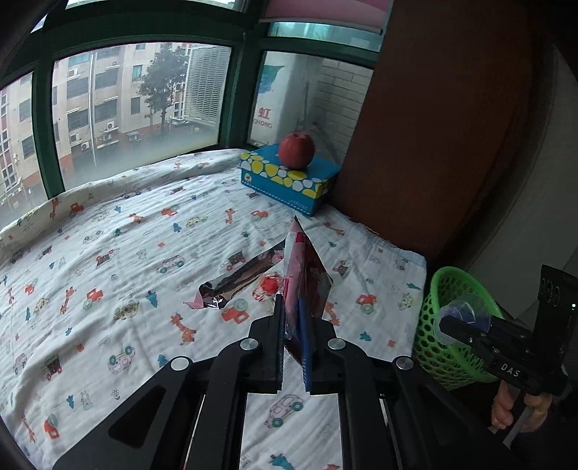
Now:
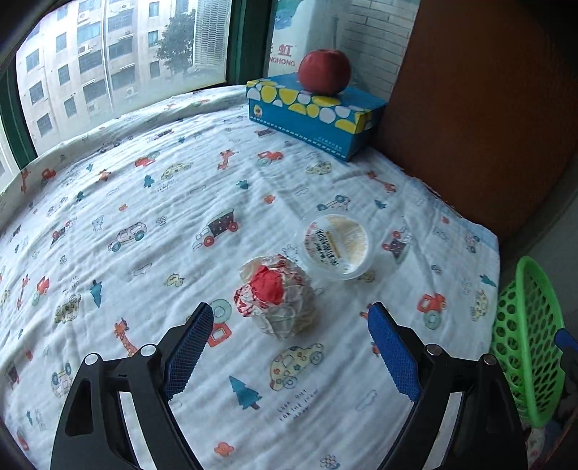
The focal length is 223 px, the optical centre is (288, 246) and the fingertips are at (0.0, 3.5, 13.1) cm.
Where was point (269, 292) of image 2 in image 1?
[272, 288]
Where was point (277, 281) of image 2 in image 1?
[275, 282]
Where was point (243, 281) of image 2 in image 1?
[255, 286]
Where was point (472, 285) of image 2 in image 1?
[399, 289]
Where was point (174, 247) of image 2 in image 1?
[207, 271]
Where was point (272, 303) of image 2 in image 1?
[274, 293]
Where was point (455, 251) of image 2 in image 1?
[386, 269]
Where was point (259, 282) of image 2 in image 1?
[266, 284]
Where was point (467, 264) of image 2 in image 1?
[396, 277]
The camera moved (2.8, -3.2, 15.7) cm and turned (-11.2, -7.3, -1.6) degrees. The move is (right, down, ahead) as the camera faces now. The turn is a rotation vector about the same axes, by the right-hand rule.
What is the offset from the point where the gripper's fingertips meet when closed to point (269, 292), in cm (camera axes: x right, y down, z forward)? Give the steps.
Match in image 1: (272, 288)
Lens distortion: small
Without the rotation = (272, 288) rotated by (11.2, 7.3, 1.6) degrees = (300, 244)
Disparity in y = 244 - 292 = -48 px
Pixels from centre = 244 - 246 = -2 px
Depth = (focal length * move down - pixels from centre * move ahead) / disparity = (223 * (-3.2) - (-2) * 15.7) / (-48) = (-713.6 - (-31.4)) / (-48) = -682.2 / (-48) = 14.2 cm
Right of the camera = (x - centre x) * depth / focal length = (269 - 288) * 14.2 / 223 = -1.2 cm
Down from the camera = (y - centre y) * depth / focal length = (292 - 246) * 14.2 / 223 = 2.9 cm
Offset = (right, down, depth) - fingertips = (-1.2, 2.9, 14.2) - (0.0, 3.5, 13.1) = (-1.2, -0.6, 1.1) cm
Between the fingers? maybe
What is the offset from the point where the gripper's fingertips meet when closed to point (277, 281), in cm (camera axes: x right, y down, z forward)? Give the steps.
Match in image 1: (275, 282)
Lens distortion: small
Without the rotation = (275, 282) rotated by (11.2, 7.3, 1.6) degrees = (303, 238)
Disparity in y = 238 - 281 = -43 px
Pixels from centre = 238 - 246 = -8 px
Depth = (focal length * move down - pixels from centre * move ahead) / disparity = (223 * (-3.2) - (-8) * 15.7) / (-43) = (-713.6 - (-125.6)) / (-43) = -588 / (-43) = 13.7 cm
Right of the camera = (x - centre x) * depth / focal length = (277 - 288) * 13.7 / 223 = -0.7 cm
Down from the camera = (y - centre y) * depth / focal length = (281 - 246) * 13.7 / 223 = 2.2 cm
Offset = (right, down, depth) - fingertips = (-0.7, 2.2, 13.7) - (0.0, 3.5, 13.1) = (-0.7, -1.3, 0.6) cm
Between the fingers? maybe
